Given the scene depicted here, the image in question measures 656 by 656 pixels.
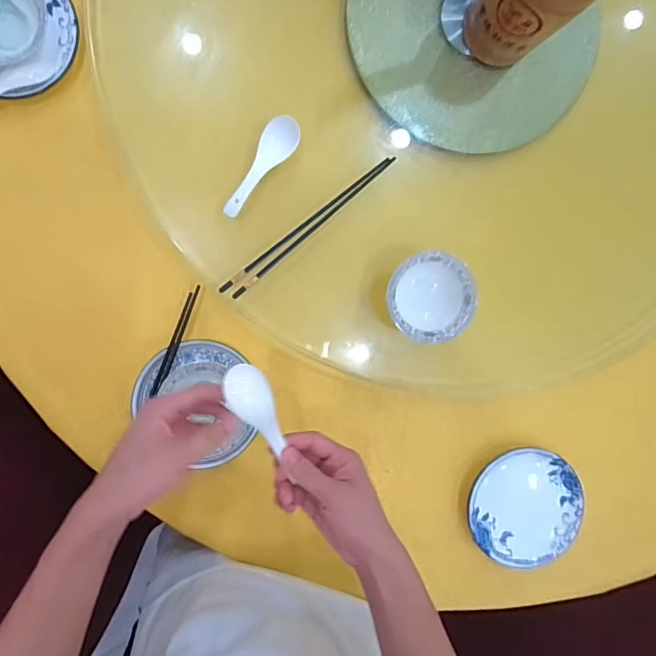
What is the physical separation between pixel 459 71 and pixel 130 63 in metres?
0.429

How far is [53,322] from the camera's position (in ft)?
1.966

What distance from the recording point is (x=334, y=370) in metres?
0.647

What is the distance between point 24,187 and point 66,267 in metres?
0.108

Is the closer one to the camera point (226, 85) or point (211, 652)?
point (211, 652)

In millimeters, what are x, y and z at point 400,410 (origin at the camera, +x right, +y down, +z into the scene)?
(97, 111, 677)

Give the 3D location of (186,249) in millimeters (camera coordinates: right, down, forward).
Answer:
(-183, -102, 598)

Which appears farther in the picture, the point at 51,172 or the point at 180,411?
the point at 51,172

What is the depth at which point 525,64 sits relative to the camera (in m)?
0.625

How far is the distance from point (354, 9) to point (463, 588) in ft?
2.586

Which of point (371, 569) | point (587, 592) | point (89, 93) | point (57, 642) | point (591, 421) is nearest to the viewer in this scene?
point (57, 642)

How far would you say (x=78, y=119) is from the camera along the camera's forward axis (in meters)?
0.557

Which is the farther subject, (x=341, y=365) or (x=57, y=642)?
(x=341, y=365)

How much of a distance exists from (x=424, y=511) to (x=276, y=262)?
399 mm

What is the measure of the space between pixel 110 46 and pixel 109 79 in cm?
4.1

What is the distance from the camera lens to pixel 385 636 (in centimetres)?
44.2

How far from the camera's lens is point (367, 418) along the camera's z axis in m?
0.665

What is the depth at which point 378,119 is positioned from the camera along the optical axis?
0.610m

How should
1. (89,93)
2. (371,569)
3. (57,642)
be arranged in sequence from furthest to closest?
(89,93)
(371,569)
(57,642)

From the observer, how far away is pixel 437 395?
68.7cm

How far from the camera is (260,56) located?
60.0cm

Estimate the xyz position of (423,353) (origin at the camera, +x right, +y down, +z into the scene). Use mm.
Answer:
(129, 32, 676)

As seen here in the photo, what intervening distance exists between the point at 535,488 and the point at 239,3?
777mm
